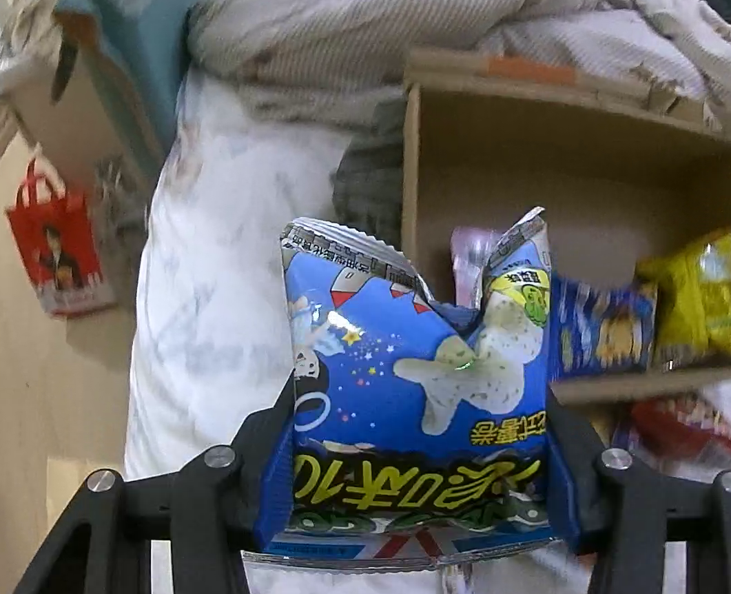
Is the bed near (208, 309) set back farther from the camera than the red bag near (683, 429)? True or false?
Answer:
True.
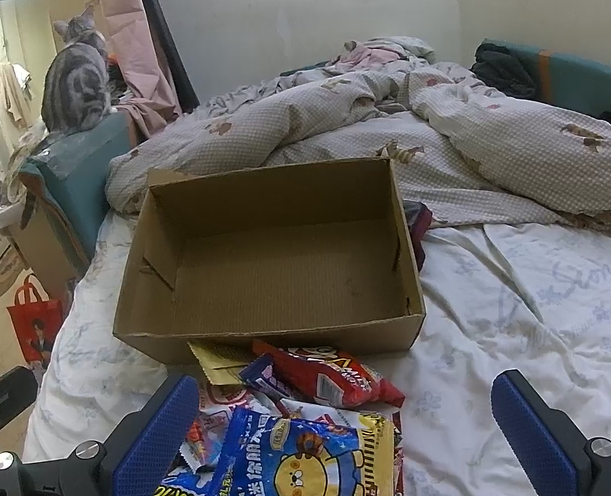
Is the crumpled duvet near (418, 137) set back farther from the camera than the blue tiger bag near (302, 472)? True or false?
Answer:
True.
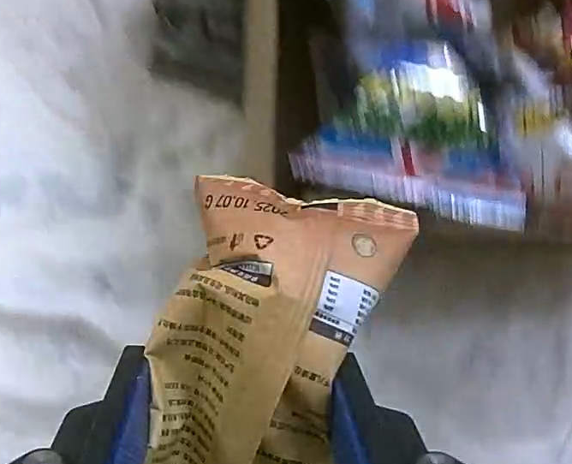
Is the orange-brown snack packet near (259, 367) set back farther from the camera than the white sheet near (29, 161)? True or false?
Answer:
False.
